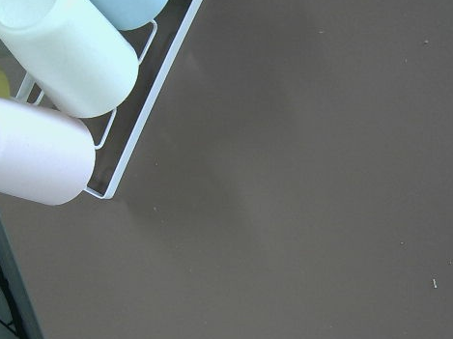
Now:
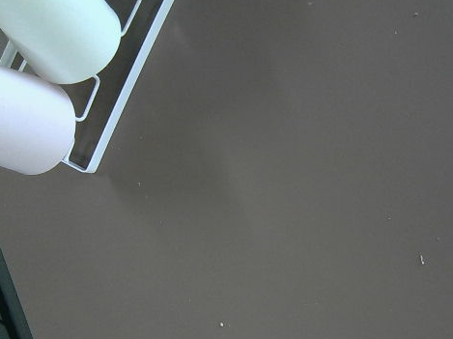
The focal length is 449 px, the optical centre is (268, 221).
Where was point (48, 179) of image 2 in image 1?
[68, 205]
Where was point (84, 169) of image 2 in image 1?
[102, 195]
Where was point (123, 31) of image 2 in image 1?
[139, 61]
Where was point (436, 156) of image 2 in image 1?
[447, 181]
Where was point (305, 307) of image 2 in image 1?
[319, 330]
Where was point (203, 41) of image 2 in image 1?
[216, 69]
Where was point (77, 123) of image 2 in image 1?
[96, 151]
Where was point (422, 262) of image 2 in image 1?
[435, 285]
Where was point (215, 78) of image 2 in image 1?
[229, 106]
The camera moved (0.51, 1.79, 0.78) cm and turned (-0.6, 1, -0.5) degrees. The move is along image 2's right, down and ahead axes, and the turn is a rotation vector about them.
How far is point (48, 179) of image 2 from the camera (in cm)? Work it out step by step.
Match in image 1: (68, 205)
Lens distortion: small
Corrected for the turn = (68, 205) rotated by (0.6, -1, 0.5) degrees = (59, 198)
Parallax in y = 198 - 179 = 19 px
Pixels from centre = 198 - 221 = -23 px
Depth = (focal length * move down - pixels from centre * move ahead) / parallax = (449 * 1.79 - (-23) * 0.78) / 19 = (803.71 - (-17.94)) / 19 = 821.65 / 19 = 43.2 cm
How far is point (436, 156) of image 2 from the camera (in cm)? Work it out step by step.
Match in image 1: (447, 181)
Lens distortion: small
Corrected for the turn = (447, 181) rotated by (0.6, -1, 0.5) degrees = (439, 178)
Parallax in y = 178 - 156 = 22 px
Pixels from centre = 178 - 221 = -43 px
Depth = (focal length * move down - pixels from centre * move ahead) / parallax = (449 * 1.79 - (-43) * 0.78) / 22 = (803.71 - (-33.54)) / 22 = 837.25 / 22 = 38.1 cm
